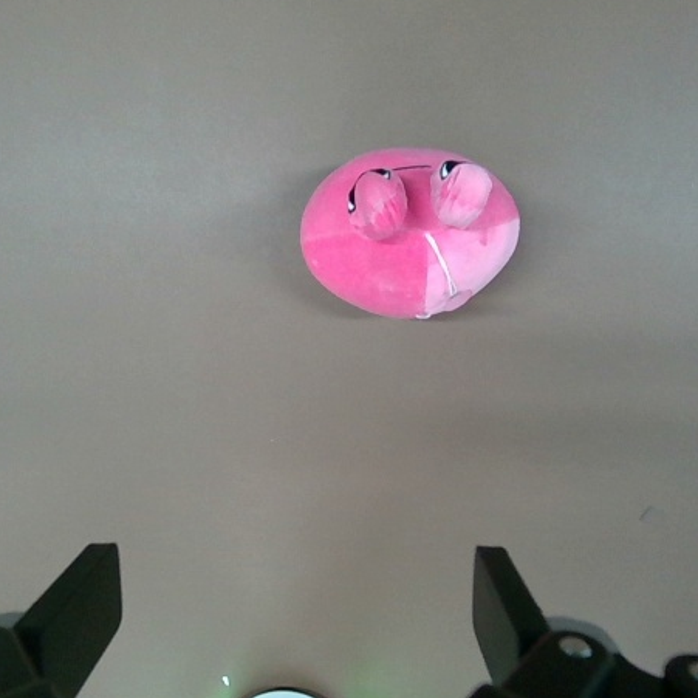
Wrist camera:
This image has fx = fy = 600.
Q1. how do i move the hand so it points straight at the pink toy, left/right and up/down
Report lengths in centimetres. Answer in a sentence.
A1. Along its own axes, the gripper should go toward the pink toy by 6.9 cm right and 13.4 cm up.

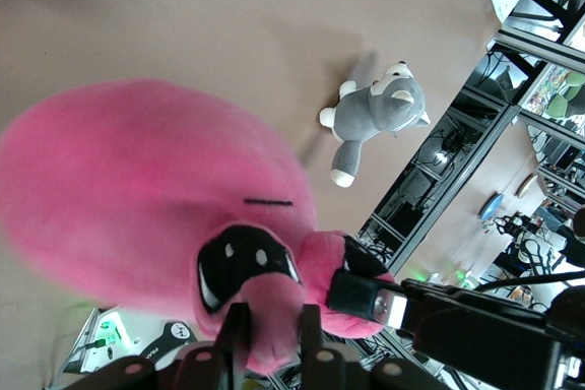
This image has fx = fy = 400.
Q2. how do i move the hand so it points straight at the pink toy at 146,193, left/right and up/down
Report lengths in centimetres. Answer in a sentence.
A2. Along its own axes, the gripper should go toward the pink toy at 146,193 by 6.9 cm left and 5.8 cm up.

